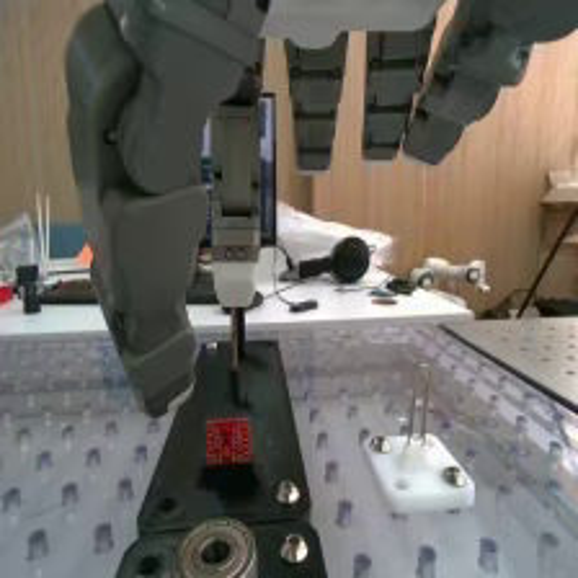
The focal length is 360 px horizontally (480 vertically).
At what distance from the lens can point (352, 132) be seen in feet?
8.33

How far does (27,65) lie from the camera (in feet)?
7.92

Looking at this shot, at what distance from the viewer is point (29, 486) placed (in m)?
0.17

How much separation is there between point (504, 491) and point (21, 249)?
1.23m

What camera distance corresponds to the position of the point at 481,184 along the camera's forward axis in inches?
107.14

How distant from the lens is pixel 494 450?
0.19 meters

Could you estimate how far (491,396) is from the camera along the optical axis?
9.54 inches

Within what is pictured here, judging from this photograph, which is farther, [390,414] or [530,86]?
[530,86]

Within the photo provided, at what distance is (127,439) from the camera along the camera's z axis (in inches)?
7.83

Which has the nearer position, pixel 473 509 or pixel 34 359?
pixel 473 509

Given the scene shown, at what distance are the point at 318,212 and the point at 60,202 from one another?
6.064 feet

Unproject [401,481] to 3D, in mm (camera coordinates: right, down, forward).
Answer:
(48, 65, 156)

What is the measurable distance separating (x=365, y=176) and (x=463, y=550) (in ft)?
8.47

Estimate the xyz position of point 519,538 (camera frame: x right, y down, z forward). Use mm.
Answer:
(89, 74, 137)

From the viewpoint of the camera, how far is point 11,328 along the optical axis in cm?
64.0

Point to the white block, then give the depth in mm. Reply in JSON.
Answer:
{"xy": [421, 476], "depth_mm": 158}

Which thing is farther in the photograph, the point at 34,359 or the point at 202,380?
the point at 34,359

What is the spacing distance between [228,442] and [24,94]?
3.11 m
